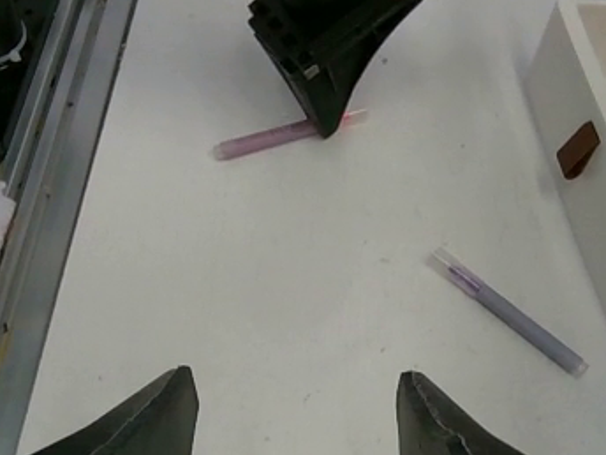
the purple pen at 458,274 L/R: right
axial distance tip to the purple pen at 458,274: 221 millimetres
